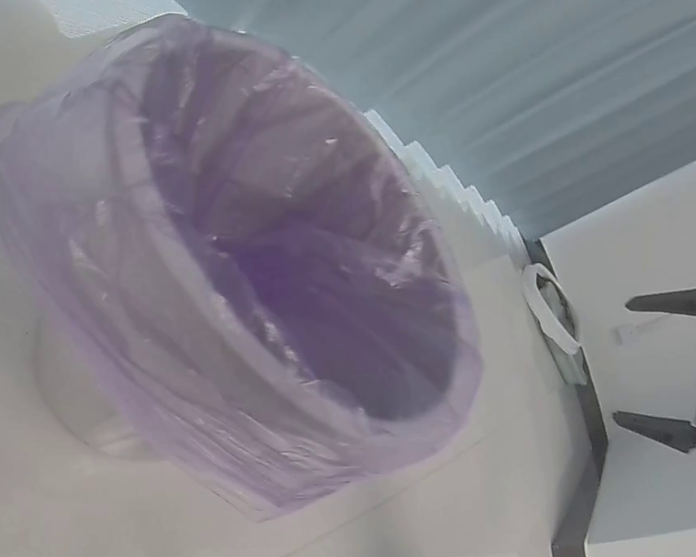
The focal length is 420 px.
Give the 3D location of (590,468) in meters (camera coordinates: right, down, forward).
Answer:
(1.064, 0.735, 1.594)

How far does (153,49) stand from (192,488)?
1.061 ft

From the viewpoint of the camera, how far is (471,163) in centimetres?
136.6

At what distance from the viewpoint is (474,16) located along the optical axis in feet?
2.687

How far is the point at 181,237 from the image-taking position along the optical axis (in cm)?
12.2

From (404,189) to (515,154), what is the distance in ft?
3.985

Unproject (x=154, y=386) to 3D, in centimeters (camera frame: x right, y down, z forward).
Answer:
(-6.5, 3.5, 12.9)

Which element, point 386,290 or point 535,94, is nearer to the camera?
point 386,290

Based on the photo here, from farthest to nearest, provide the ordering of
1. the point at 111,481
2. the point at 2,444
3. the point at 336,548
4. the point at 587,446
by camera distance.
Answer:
the point at 587,446
the point at 336,548
the point at 111,481
the point at 2,444

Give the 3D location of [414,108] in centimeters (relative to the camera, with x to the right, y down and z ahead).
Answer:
(17.5, -42.7, 107.7)

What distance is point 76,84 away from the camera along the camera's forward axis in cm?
14.2

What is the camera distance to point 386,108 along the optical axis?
1058 mm

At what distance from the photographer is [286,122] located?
11.29 inches

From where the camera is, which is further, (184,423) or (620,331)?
(620,331)

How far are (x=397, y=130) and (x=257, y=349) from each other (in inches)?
43.72

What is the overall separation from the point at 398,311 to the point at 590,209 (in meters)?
2.020

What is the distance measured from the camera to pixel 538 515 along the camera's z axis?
37.92 inches

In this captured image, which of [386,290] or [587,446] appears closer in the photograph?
[386,290]

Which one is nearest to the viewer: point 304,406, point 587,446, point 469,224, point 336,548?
point 304,406

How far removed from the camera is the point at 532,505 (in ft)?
3.127

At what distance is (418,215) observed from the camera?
30.4 centimetres

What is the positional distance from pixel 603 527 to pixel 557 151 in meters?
1.146

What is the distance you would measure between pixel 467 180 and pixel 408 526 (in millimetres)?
1192
